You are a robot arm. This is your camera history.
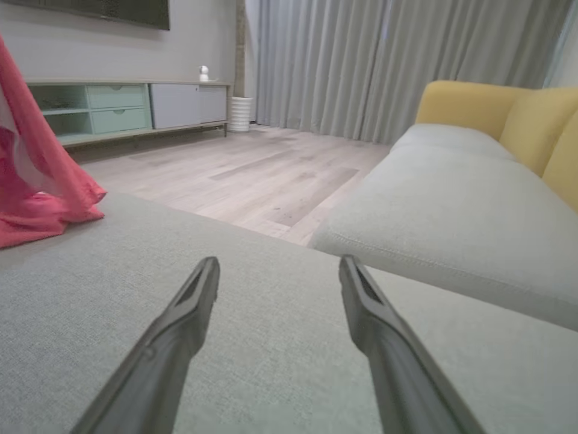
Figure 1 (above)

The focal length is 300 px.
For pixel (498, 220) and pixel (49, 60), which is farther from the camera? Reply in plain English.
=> Pixel (49, 60) sits farther back.
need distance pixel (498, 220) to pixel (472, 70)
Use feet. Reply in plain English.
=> I get 10.4 ft.
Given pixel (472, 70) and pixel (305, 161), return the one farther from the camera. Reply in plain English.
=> Pixel (472, 70) is the more distant one.
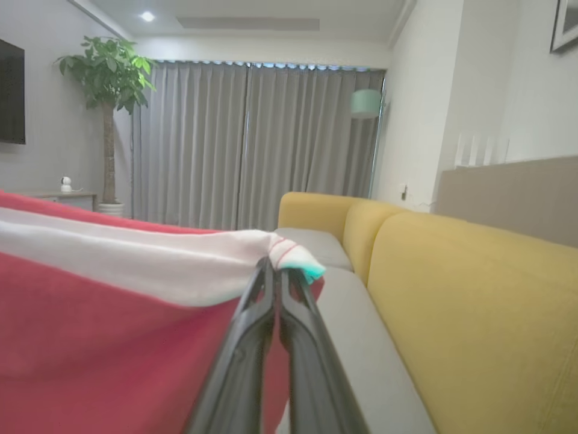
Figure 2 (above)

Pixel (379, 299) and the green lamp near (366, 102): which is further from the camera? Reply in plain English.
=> I'd go with the green lamp near (366, 102).
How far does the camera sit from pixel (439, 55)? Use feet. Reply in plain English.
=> 6.0 ft, roughly.
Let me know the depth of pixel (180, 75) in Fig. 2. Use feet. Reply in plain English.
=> Depth: 12.0 ft.
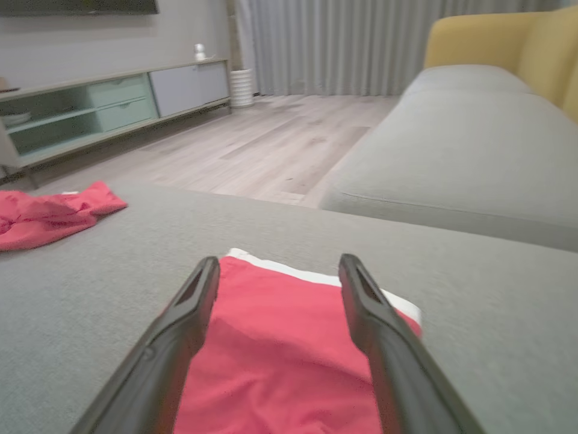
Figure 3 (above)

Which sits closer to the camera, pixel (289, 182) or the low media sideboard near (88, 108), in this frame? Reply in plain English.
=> It's pixel (289, 182).
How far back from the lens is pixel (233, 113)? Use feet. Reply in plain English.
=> Looks like 10.2 ft.
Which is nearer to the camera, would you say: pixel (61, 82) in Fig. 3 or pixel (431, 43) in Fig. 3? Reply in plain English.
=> It's pixel (61, 82) in Fig. 3.
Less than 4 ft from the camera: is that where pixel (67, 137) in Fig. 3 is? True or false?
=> False
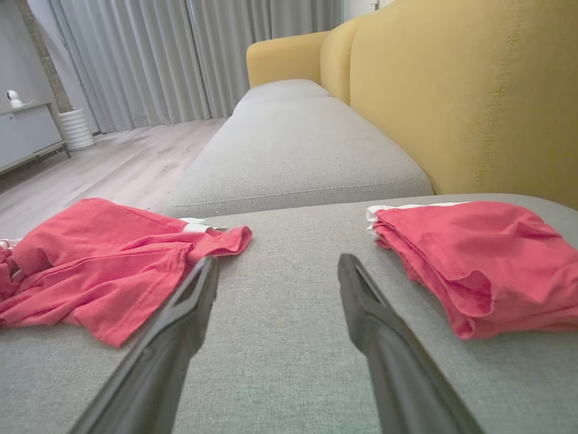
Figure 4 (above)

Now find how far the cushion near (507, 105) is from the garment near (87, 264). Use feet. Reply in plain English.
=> Approximately 1.9 ft.
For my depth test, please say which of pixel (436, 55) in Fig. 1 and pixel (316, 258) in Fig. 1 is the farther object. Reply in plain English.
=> I'd go with pixel (436, 55) in Fig. 1.
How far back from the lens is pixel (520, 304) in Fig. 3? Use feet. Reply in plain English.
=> Looks like 0.8 ft.
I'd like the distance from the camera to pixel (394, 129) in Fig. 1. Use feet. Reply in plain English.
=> About 11.4 ft from the camera.
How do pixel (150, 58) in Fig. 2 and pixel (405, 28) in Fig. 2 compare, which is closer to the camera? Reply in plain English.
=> Pixel (405, 28) in Fig. 2.
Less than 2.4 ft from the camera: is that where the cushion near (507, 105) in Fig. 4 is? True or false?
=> True
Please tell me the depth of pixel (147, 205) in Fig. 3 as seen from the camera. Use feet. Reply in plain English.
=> Close to 1.5 ft.
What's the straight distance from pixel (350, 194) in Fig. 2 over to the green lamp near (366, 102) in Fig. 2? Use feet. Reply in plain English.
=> Around 3.5 ft.
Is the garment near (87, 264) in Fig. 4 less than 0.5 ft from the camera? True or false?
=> False
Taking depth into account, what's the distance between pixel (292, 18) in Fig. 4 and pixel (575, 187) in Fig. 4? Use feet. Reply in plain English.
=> They're about 11.3 ft apart.
